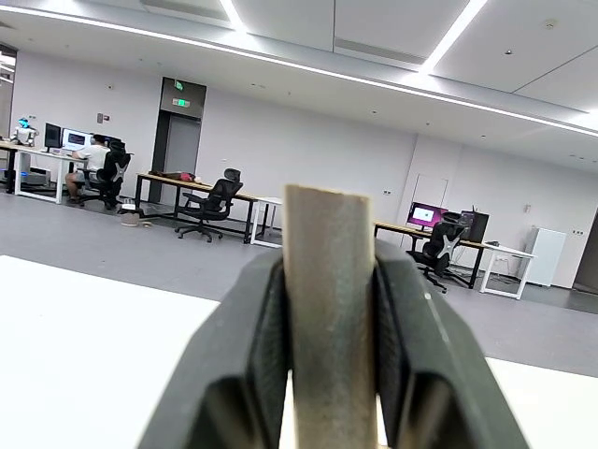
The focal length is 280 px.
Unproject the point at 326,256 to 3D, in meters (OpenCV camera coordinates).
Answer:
(0.003, 0.005, 0.071)

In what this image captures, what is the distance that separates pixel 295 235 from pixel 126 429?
0.958 feet

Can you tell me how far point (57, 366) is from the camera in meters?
0.291

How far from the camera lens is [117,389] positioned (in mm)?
284

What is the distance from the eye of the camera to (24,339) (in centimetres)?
31.5

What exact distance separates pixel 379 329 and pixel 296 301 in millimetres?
22

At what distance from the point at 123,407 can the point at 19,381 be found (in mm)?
103

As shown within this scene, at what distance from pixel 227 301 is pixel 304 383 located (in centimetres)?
3.2

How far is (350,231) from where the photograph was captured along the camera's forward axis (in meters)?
0.071

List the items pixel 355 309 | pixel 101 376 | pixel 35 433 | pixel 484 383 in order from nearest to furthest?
pixel 484 383 → pixel 355 309 → pixel 35 433 → pixel 101 376

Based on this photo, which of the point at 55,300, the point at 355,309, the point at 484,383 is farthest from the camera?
the point at 55,300

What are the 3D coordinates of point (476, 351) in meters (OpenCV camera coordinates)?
(0.031, 0.022, 0.056)

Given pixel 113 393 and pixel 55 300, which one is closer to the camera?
pixel 113 393

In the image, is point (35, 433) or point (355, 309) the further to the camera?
point (35, 433)

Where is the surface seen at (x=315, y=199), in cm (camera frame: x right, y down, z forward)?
(0.0, -1.0, 7.0)

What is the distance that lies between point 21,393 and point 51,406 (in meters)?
0.034

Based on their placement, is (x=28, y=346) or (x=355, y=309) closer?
(x=355, y=309)

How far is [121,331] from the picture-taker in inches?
14.50

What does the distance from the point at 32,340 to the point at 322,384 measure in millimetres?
409

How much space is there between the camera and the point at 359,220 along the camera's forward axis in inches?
2.81

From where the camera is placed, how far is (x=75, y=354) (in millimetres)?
312

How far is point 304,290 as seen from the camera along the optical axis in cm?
7.3

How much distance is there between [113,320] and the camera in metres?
0.385
